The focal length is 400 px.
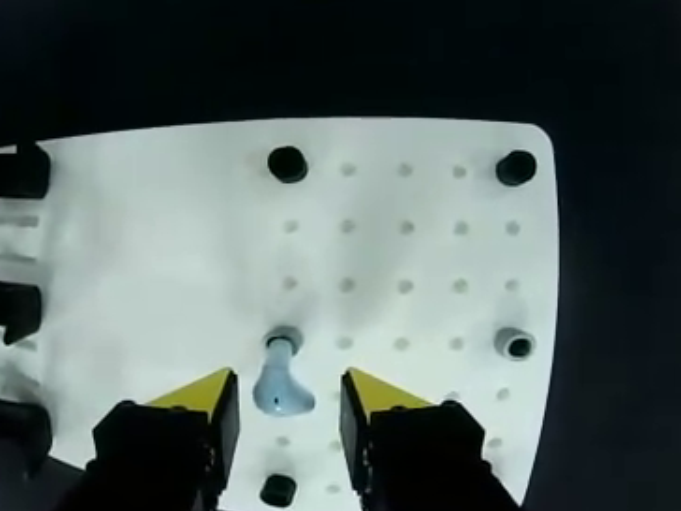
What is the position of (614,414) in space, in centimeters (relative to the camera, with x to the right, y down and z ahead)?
(12.2, 7.1, 13.4)

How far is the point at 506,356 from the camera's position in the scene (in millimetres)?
127

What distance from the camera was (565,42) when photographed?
0.457 ft

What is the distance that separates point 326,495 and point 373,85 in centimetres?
16.2

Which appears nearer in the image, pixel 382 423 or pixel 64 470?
pixel 382 423

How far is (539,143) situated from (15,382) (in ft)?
0.868

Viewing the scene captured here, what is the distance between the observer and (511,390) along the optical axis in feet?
0.439

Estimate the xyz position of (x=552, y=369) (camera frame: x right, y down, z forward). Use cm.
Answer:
(8.4, 4.6, 13.6)

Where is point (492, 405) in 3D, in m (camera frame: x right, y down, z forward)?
(0.058, 0.056, 0.134)

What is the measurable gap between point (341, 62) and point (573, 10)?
12.1 centimetres

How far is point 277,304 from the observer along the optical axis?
5.46 inches

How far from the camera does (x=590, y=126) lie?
13.8 centimetres

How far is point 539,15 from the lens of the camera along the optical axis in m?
0.140

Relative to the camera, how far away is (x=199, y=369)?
0.457 ft

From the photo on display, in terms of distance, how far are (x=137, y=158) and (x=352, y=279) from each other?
99 millimetres

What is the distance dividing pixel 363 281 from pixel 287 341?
0.033 metres

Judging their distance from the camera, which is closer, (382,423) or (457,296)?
(382,423)

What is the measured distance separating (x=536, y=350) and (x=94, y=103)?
218 mm

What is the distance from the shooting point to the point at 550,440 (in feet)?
0.444

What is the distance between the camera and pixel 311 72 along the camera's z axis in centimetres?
14.5
